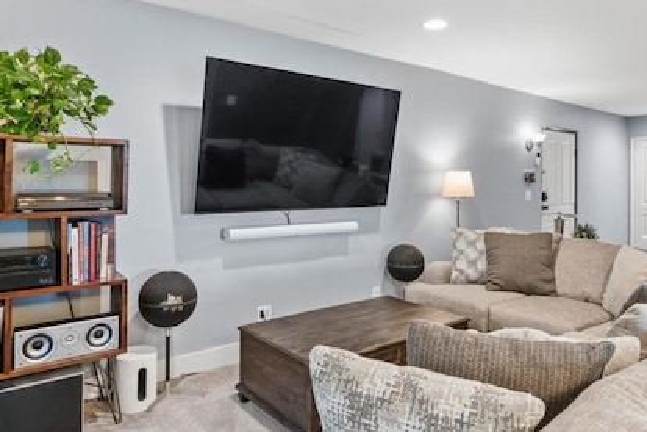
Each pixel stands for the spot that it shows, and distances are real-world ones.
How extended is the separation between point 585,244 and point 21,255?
3.43m

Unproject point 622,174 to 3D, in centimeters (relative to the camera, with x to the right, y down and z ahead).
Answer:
(458, -64, 721)

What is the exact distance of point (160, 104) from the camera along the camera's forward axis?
3.08 meters

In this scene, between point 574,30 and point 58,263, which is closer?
point 58,263

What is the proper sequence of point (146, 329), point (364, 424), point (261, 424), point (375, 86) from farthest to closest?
1. point (375, 86)
2. point (146, 329)
3. point (261, 424)
4. point (364, 424)

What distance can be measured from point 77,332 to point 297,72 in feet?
7.10

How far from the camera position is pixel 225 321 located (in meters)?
3.45

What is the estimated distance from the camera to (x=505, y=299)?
11.0ft

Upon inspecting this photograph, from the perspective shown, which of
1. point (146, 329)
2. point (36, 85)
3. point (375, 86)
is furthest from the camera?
point (375, 86)

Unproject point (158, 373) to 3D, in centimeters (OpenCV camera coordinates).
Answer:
(-100, 96, 314)

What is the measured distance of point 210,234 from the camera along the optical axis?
335 cm

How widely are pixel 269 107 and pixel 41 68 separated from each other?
1.38m

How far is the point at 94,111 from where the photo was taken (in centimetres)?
234

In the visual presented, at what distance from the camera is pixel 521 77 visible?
185 inches

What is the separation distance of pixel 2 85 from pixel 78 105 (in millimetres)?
296

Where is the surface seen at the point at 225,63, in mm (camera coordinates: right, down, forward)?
(-593, -937, 2974)

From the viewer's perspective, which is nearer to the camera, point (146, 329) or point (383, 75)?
point (146, 329)

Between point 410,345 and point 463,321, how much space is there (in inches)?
71.9

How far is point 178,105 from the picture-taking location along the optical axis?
3151mm

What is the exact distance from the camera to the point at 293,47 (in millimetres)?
3629

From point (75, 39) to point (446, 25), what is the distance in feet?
7.55

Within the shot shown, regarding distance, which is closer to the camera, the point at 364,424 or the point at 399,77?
the point at 364,424

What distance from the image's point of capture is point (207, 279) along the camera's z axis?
3.36 m
